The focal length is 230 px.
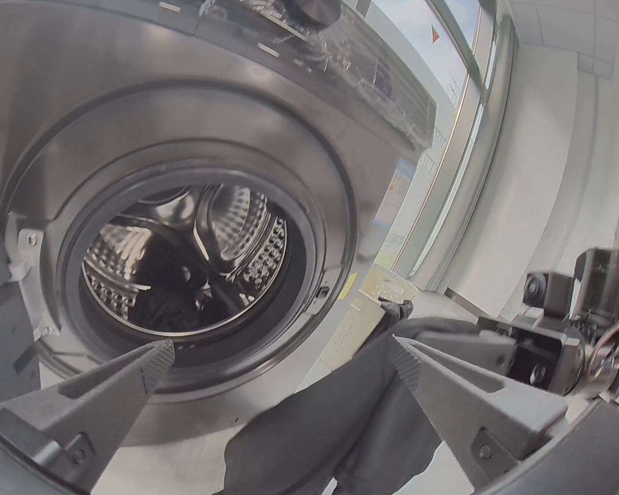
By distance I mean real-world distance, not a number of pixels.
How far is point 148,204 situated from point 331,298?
41.2 centimetres

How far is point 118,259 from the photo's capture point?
16.17 inches

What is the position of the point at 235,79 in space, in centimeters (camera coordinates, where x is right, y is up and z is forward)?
(-5.7, 13.7, 15.2)

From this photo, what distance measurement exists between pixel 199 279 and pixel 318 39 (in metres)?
0.574

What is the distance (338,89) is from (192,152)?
0.162 metres

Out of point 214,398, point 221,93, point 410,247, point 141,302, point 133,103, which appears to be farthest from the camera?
point 410,247

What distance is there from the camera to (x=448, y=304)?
1932 mm

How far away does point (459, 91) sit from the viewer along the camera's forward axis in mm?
1480

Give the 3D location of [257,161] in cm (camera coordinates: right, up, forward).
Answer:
(-5.0, 8.4, 21.4)

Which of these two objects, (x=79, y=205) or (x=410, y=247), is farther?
(x=410, y=247)

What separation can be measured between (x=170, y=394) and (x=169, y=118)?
40.7 centimetres

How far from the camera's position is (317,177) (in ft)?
0.883

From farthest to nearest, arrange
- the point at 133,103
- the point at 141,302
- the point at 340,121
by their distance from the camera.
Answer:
the point at 141,302 → the point at 340,121 → the point at 133,103

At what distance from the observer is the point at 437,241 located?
1.907 m

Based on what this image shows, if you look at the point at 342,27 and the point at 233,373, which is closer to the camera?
the point at 342,27

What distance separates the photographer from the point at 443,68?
123.8cm

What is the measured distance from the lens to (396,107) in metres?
0.263

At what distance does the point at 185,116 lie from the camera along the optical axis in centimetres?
15.3

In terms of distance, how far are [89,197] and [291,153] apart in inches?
7.79

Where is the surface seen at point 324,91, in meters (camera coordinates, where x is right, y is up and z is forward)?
(0.019, 0.155, 0.203)

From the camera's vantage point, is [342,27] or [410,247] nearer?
[342,27]

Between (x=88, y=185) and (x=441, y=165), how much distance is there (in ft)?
6.902

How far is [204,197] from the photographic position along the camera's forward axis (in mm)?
465
